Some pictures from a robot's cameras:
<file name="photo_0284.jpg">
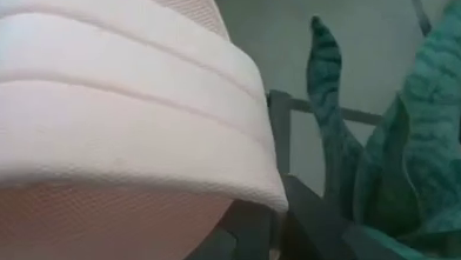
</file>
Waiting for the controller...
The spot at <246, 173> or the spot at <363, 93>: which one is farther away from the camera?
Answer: spot at <363, 93>
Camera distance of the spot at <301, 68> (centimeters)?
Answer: 185.0
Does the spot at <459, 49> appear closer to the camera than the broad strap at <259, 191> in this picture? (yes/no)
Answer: no
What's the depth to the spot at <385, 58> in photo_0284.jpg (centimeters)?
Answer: 200.0
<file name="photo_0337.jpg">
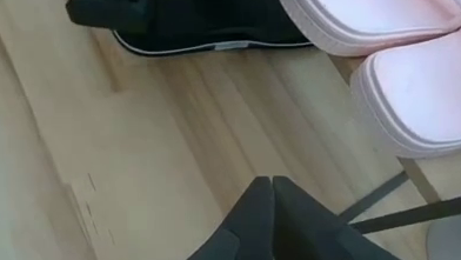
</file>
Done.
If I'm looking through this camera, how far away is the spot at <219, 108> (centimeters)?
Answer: 39.5
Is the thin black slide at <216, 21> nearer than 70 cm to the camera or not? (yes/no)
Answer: yes
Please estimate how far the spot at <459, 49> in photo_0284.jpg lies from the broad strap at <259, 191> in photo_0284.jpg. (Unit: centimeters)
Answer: 18.6
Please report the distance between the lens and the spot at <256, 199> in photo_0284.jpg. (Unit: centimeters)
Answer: 8.8
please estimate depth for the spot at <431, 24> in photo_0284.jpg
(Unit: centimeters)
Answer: 228.0
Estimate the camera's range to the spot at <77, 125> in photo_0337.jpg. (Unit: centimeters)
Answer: 33.2
